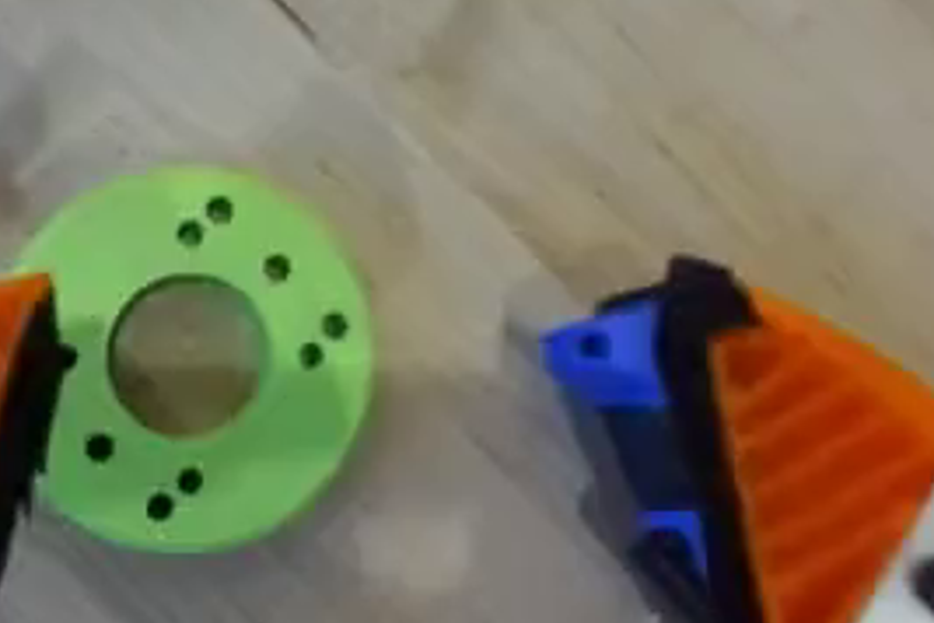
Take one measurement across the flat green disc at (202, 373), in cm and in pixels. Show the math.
Real span ≈ 8.6 cm
Endpoints: (186, 170), (216, 547)
Span in the image = sqrt((216 - 186)^2 + (547 - 170)^2) = 378 px
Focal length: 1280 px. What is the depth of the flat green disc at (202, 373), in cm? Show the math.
Depth = focal length * real span / span in the image = 1280 * 8.6 / 378 = 29.1 cm
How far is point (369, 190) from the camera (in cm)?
32.4
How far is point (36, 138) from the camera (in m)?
0.307
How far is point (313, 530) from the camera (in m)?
0.313
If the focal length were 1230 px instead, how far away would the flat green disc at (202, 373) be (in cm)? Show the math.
Depth = focal length * real span / span in the image = 1230 * 8.6 / 378 = 28.0 cm
